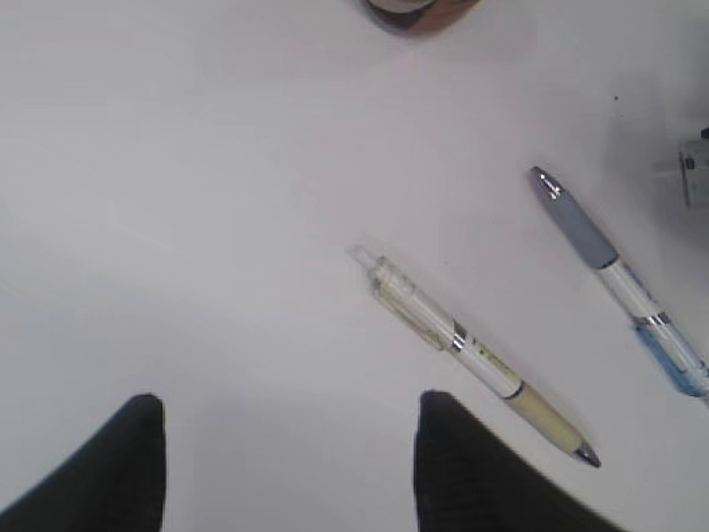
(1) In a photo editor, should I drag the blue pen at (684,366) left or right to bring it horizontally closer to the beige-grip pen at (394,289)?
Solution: left
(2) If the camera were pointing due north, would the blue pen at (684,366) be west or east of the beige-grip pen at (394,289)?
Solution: east
